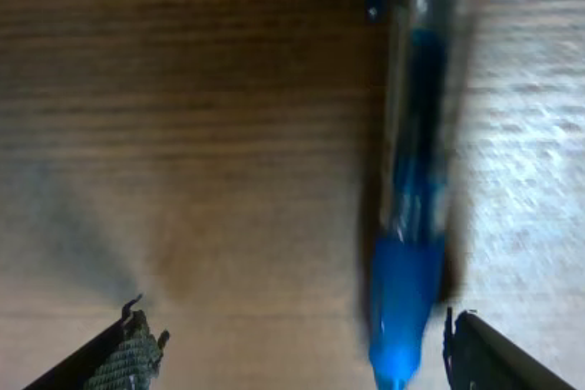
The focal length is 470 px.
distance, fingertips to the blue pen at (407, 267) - 0.03 m
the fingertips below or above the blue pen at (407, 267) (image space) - below
